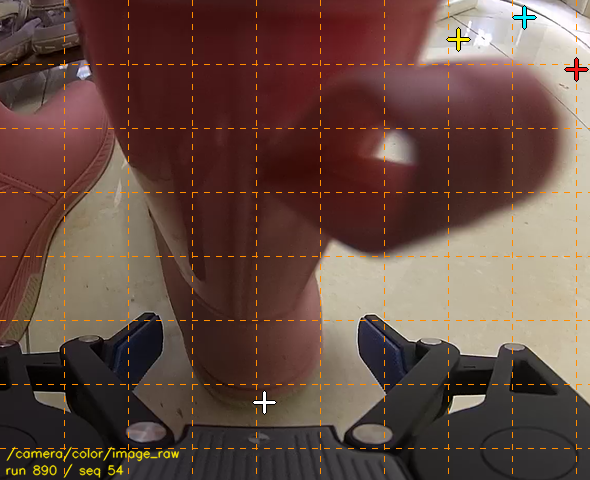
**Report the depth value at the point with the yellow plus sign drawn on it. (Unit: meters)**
0.467 m

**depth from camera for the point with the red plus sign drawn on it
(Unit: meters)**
0.500 m

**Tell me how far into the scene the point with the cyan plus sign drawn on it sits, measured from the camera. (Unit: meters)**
0.621 m

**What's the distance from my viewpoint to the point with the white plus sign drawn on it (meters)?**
0.175 m

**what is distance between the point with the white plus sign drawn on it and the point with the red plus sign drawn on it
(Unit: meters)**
0.719 m

